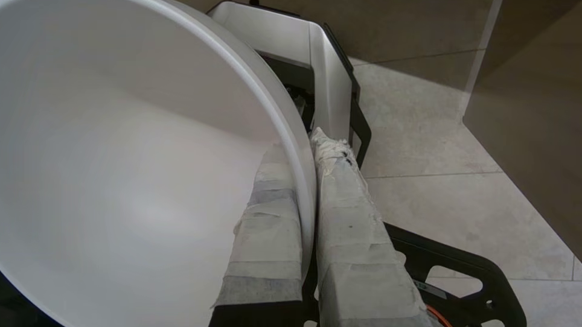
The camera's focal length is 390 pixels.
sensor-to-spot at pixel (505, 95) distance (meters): 0.750
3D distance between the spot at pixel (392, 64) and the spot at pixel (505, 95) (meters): 0.390
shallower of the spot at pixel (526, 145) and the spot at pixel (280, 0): spot at pixel (526, 145)
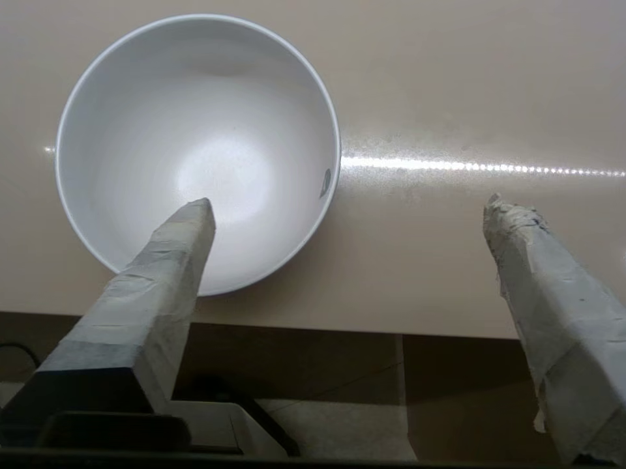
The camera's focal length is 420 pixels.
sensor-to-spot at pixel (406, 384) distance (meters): 1.075
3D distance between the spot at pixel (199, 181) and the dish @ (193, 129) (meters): 0.026
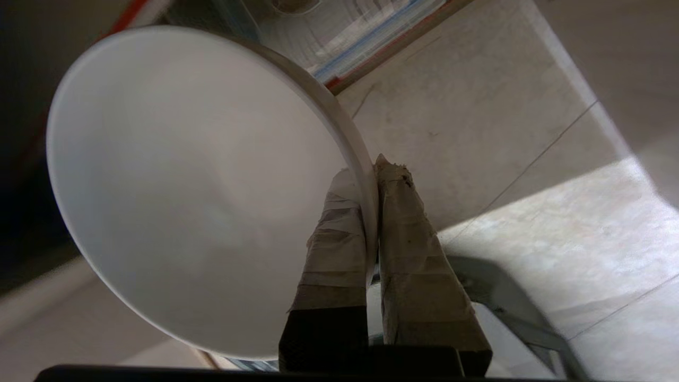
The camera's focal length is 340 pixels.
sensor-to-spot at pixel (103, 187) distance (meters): 0.143
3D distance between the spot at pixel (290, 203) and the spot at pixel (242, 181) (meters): 0.025
